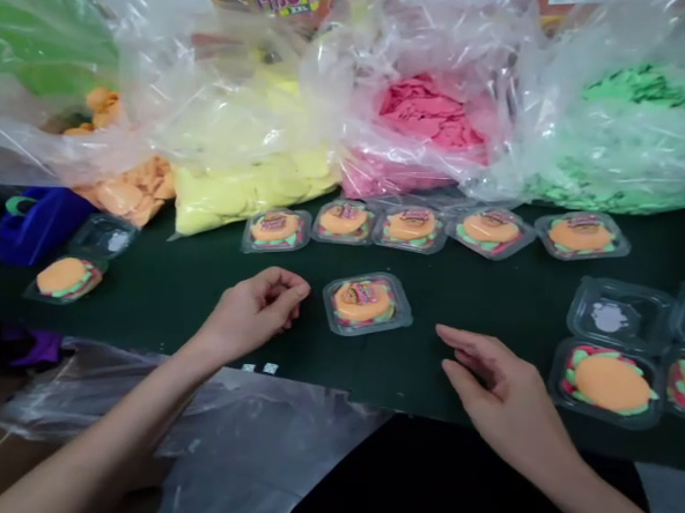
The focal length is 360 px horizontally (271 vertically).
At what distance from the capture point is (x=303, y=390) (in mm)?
759

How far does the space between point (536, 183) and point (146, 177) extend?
1.821 ft

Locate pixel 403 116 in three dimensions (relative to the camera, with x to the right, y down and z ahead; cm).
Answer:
(9.0, -27.2, 53.9)

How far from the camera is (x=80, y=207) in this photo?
0.56m

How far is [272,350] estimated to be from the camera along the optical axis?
15.67 inches

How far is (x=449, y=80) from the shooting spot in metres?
0.49

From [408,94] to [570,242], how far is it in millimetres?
382

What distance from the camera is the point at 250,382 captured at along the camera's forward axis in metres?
0.79

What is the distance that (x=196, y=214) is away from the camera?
50.3 centimetres

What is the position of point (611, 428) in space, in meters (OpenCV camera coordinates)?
(0.235, 0.199, 0.297)

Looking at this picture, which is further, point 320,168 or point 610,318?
point 320,168

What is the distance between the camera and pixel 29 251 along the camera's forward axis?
1.699 ft

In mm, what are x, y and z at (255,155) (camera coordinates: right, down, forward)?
(-122, -187, 518)

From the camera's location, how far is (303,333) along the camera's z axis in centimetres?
40.6

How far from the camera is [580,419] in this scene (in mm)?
305

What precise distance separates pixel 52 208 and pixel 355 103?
474mm

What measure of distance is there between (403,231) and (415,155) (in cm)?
11.1

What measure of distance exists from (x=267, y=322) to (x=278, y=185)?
0.28 metres

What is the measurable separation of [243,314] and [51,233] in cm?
41.2
